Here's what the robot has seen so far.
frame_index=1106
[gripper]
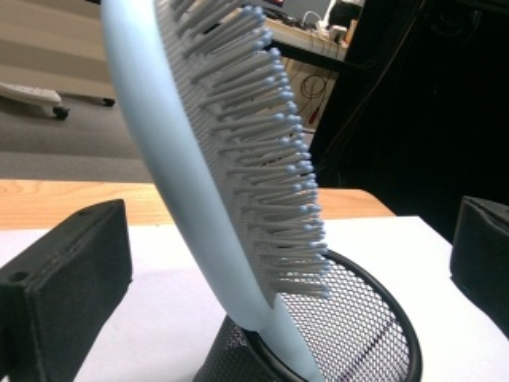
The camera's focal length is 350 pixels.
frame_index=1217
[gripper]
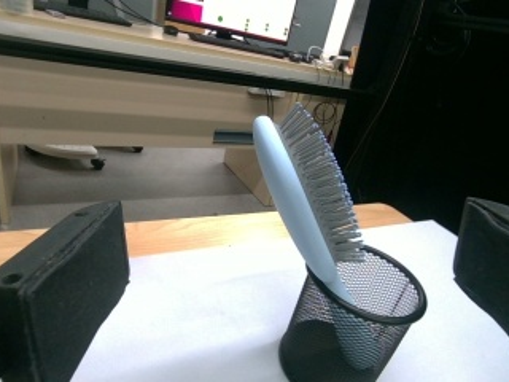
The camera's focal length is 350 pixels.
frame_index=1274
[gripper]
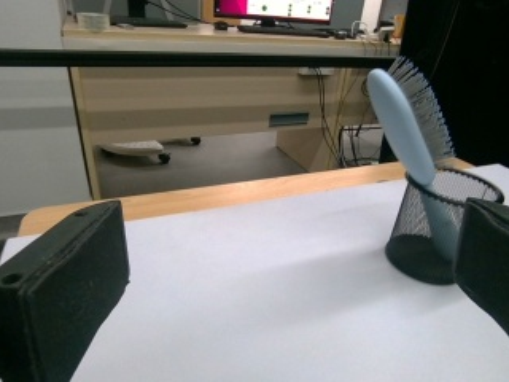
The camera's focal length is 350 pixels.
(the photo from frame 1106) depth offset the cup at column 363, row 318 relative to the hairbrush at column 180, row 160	105 mm
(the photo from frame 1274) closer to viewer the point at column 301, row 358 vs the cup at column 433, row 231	the point at column 301, row 358
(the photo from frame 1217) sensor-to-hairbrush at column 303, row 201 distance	184 mm
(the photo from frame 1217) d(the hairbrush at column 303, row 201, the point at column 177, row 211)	1520 mm
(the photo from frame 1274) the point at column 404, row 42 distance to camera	1383 mm
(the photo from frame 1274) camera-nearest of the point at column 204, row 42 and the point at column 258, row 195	the point at column 258, row 195
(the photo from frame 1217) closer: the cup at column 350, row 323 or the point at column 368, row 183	the cup at column 350, row 323
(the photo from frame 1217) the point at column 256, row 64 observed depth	1406 mm
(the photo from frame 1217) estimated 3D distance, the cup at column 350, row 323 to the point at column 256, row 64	1327 mm
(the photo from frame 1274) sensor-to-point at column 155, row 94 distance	1372 mm
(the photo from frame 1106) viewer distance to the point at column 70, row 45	1105 mm
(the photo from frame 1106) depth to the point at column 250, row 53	77 mm
